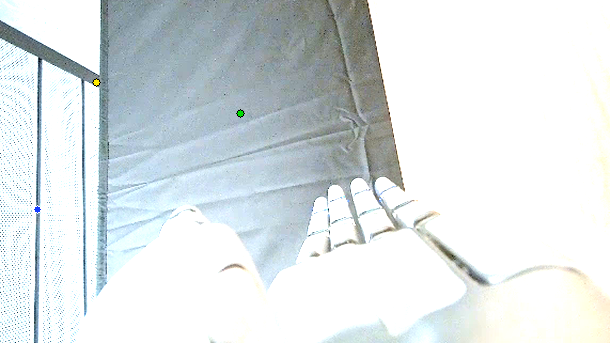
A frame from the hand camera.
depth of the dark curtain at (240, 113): 677 mm
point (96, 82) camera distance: 1530 mm
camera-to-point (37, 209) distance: 1144 mm
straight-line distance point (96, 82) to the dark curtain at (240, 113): 1443 mm
